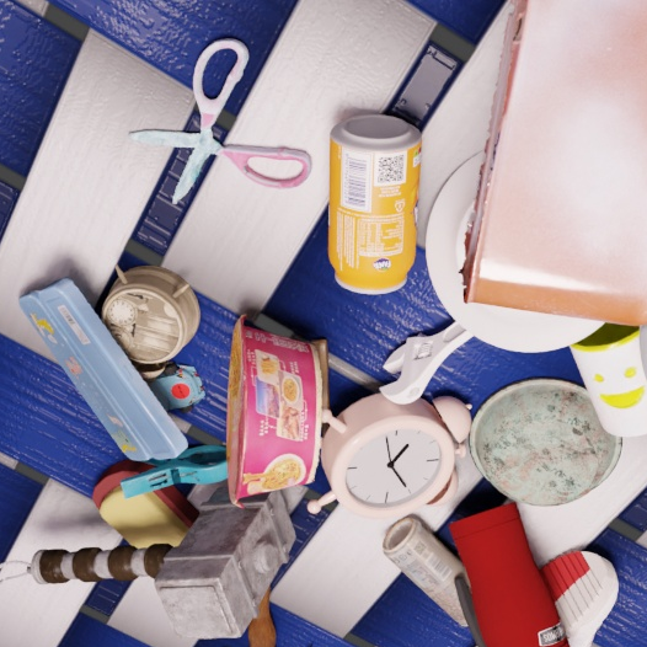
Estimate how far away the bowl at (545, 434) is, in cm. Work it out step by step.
Opposite edges: (468, 442), (622, 442)
True size ~ 15.7 cm
Size in the image = 622 - 468 = 154 px
Focal length ~ 1130 px
Depth = focal length * true size / size in the image = 1130 * 15.7 / 154 = 115.2 cm
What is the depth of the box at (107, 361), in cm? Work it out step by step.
Opposite edges: (41, 289), (163, 459)
True size ~ 21.1 cm
Size in the image = sqrt((163 - 41)**2 + (459 - 289)**2) = 209 px
Depth = focal length * true size / size in the image = 1130 * 21.1 / 209 = 114.1 cm
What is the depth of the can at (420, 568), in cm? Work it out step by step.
Opposite edges: (383, 537), (467, 621)
True size ~ 13.3 cm
Size in the image = sqrt((467 - 383)**2 + (621 - 537)**2) = 119 px
Depth = focal length * true size / size in the image = 1130 * 13.3 / 119 = 126.3 cm
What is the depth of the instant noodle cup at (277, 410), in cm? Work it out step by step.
Opposite edges: (243, 315), (238, 504)
True size ~ 18.4 cm
Size in the image = sqrt((243 - 238)**2 + (504 - 315)**2) = 189 px
Depth = focal length * true size / size in the image = 1130 * 18.4 / 189 = 110.0 cm
